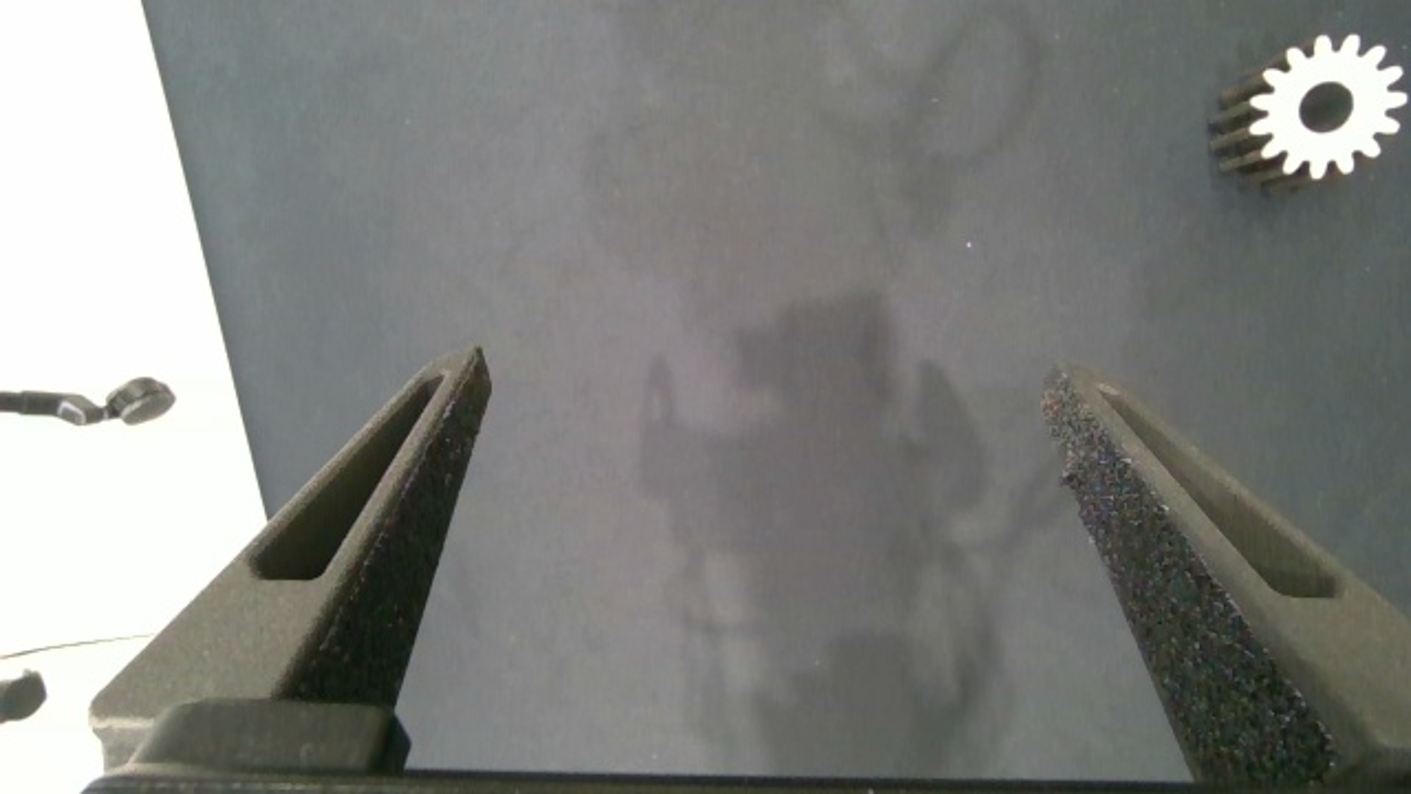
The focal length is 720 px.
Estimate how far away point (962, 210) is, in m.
0.265
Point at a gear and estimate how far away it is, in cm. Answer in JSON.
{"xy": [1306, 117], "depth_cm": 23.2}
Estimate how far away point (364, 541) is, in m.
0.082
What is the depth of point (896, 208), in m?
0.269
